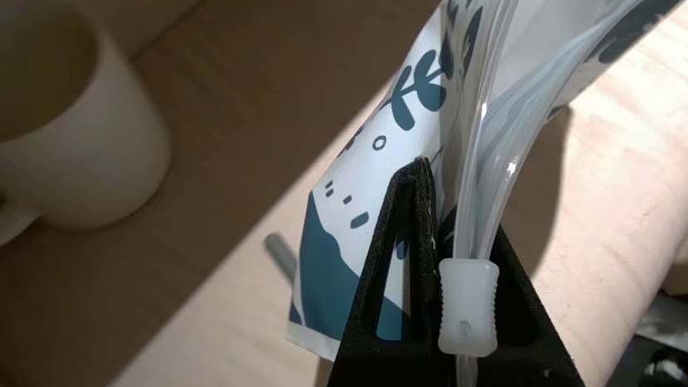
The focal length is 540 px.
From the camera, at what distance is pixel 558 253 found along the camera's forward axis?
0.30 meters

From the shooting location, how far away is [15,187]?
26.6 centimetres

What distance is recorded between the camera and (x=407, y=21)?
373mm

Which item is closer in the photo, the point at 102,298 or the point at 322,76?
the point at 102,298

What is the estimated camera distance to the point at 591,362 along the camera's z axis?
0.27 m

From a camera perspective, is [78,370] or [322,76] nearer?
[78,370]

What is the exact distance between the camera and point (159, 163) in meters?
0.32

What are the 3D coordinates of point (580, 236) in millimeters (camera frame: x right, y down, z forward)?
(136, 25, 299)

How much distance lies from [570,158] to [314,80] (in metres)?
0.17

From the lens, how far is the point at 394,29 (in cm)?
37.1

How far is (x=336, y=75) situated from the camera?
1.168 ft

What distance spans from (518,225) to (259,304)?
0.15 metres

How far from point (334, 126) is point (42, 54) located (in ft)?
0.52

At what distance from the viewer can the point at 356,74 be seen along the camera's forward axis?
1.168 ft

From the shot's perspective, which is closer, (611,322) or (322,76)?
(611,322)

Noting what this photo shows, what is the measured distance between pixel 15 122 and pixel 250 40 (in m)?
0.15

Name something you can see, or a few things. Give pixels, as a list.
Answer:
- white mug (30, 123)
- bag (427, 82)

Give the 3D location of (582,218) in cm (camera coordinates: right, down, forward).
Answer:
(13.9, 1.5, 30.4)
